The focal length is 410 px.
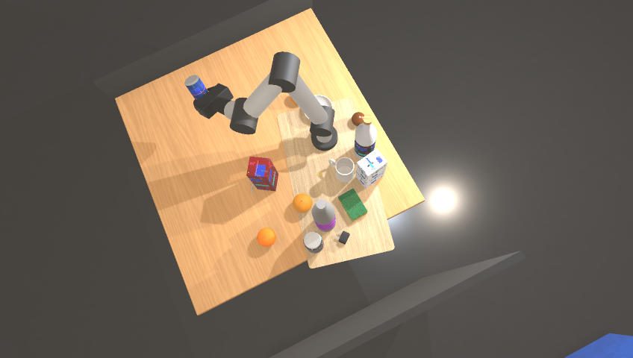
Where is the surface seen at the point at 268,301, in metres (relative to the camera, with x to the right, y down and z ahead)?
(-0.273, 0.697, 2.332)

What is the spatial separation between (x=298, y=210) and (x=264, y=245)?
177mm

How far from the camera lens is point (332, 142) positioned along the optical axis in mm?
1591

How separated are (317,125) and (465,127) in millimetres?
1452

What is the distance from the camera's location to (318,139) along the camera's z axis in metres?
1.587

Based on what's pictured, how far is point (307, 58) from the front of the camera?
1.745 metres

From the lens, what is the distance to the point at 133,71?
1663 millimetres

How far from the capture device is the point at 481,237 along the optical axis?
2.350 meters

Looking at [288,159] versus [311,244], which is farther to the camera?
[288,159]

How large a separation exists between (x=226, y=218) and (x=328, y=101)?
2.011 ft

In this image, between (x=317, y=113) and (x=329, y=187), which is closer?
(x=317, y=113)

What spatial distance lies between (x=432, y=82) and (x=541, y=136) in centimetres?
73.5

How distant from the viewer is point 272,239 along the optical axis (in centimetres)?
148.3

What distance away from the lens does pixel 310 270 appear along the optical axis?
236.5 cm

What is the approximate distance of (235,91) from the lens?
172.5cm

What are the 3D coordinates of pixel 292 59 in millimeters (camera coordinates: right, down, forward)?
(-66, -337, 1157)

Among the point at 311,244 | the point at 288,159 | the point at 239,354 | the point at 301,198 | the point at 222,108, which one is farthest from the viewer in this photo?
the point at 239,354
